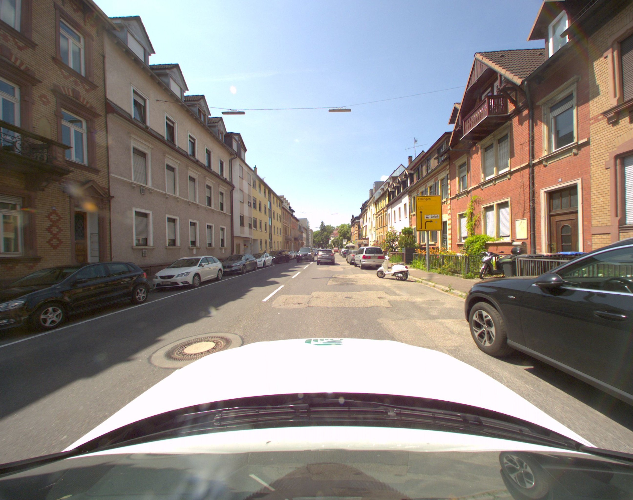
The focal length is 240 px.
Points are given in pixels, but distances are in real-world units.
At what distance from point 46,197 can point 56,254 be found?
2058 mm

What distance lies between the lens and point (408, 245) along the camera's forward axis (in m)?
20.7

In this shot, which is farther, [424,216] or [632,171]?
[424,216]

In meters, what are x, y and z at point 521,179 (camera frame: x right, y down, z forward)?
(8.90, -3.02, 10.50)

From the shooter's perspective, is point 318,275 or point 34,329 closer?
point 34,329

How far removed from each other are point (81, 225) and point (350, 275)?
1298 centimetres

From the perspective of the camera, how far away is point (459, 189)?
16066 mm

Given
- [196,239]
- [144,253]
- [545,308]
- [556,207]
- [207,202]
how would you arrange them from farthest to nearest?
[207,202] > [196,239] > [144,253] > [556,207] > [545,308]

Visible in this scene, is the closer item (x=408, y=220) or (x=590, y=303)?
(x=590, y=303)

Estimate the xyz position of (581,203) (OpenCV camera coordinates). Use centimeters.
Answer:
(899, -154, 818)

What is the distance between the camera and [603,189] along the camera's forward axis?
7.52 meters

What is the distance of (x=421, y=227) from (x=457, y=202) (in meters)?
4.78

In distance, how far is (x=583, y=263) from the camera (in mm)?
2252

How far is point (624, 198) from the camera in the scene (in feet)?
23.4

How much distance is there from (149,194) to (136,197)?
3.18 ft

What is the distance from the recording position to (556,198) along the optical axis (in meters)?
9.57

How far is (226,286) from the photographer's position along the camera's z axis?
10763 mm

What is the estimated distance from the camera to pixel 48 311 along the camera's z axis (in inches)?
209

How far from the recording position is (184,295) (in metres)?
8.93

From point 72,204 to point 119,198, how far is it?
2.28 meters

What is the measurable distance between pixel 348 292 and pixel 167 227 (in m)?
12.9

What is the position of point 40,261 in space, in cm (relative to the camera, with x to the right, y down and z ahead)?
(-982, 46, 831)

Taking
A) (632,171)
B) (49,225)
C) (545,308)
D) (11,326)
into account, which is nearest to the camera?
(545,308)
